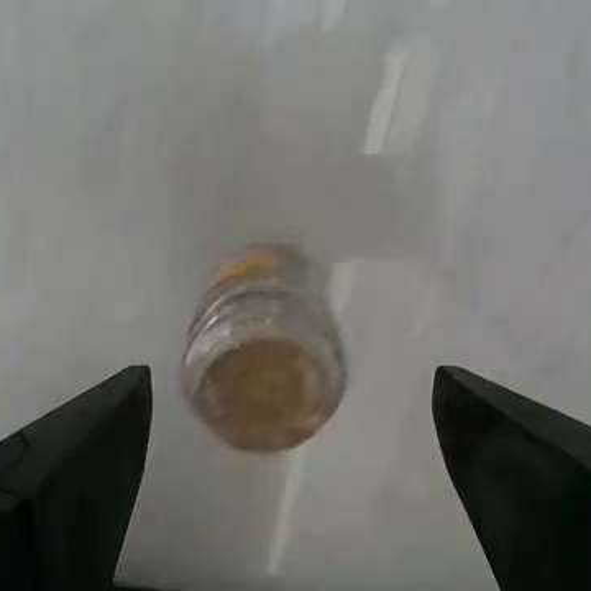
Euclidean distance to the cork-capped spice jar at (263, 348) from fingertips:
12mm
